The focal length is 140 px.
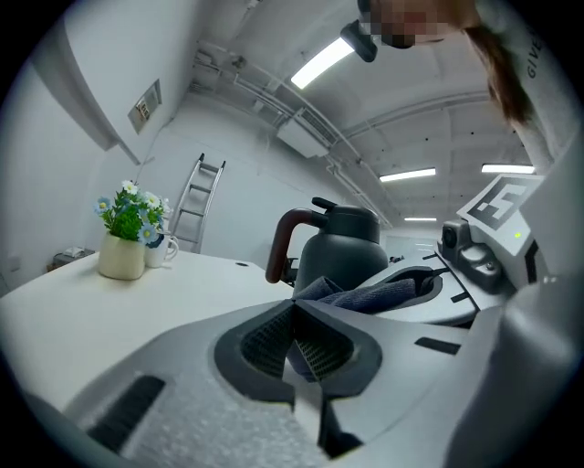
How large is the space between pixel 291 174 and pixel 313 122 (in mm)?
1110

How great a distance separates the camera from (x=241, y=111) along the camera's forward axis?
200.5 cm

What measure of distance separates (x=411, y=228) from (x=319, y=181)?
4563 mm

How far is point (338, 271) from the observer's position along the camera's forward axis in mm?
157

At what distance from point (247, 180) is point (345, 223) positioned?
2.40 metres

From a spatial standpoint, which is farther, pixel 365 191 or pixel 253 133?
pixel 365 191

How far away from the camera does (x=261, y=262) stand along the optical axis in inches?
97.51

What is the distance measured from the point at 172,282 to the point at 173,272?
0.226ft

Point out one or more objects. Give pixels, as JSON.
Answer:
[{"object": "cloth", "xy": [365, 295]}]

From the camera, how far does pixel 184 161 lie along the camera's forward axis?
5.220 feet

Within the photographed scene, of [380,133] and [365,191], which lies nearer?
[380,133]

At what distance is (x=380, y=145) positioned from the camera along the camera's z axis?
2.52 meters

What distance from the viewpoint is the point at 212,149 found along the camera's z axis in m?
1.82

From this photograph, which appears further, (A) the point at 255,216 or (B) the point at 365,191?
(B) the point at 365,191

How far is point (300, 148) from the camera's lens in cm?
258.8

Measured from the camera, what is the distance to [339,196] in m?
3.88

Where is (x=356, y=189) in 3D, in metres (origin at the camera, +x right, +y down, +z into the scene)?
(1.800, -1.233, 3.577)

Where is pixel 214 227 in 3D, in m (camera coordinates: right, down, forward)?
(-1.185, -0.098, 1.955)
